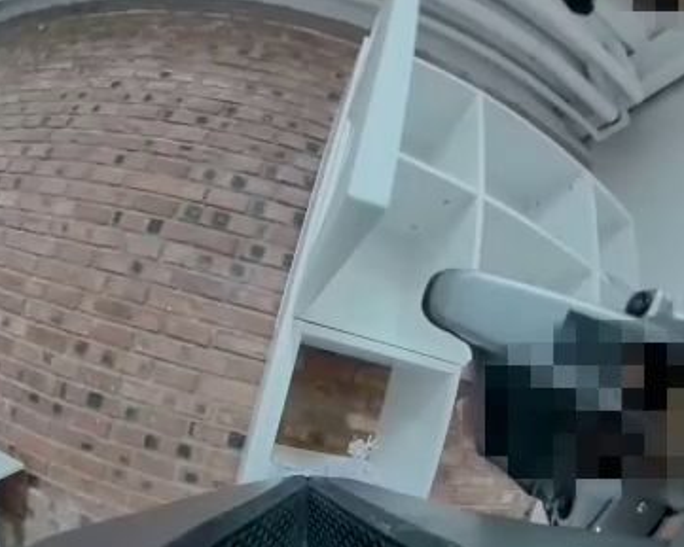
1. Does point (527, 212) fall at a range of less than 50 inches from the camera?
Yes
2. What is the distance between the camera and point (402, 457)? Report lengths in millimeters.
Approx. 450 millimeters
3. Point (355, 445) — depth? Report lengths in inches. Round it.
Approx. 12 inches
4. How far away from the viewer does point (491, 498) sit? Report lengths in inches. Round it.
Approx. 27 inches
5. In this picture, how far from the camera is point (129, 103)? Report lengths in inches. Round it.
Approx. 28 inches
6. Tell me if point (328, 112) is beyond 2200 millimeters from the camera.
No
